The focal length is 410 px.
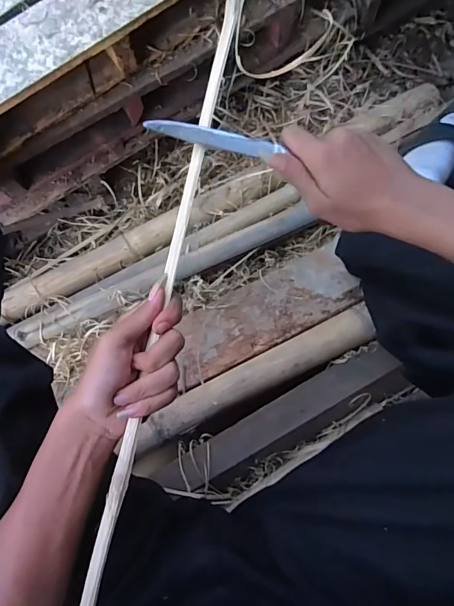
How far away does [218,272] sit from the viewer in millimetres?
710

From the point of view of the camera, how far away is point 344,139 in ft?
1.127

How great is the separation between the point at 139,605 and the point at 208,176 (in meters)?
0.762

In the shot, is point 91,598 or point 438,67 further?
point 438,67

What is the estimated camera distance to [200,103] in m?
0.817

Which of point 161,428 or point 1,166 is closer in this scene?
point 161,428

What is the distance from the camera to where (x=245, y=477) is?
2.010ft

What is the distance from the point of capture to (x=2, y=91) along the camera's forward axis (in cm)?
57.7

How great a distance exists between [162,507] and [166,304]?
283mm

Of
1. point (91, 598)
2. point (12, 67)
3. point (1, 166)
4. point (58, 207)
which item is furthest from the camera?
point (58, 207)

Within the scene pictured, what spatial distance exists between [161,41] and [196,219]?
330mm

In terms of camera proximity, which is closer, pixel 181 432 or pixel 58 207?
pixel 181 432

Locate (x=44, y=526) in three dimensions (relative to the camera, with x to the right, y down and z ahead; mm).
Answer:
(-145, 176, 319)

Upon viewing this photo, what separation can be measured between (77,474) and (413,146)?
618 mm

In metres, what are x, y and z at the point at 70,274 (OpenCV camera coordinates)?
(-0.333, -0.062, 0.831)

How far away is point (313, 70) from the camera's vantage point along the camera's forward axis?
0.915 metres

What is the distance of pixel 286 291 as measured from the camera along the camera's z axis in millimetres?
663

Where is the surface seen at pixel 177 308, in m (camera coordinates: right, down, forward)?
(-0.042, 0.004, 0.333)

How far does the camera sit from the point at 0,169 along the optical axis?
2.262 feet

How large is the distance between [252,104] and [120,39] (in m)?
0.365

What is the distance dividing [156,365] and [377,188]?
0.228m

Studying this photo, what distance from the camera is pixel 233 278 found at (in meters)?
0.712

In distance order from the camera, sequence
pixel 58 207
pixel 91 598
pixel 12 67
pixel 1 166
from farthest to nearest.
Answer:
pixel 58 207 > pixel 1 166 > pixel 12 67 > pixel 91 598
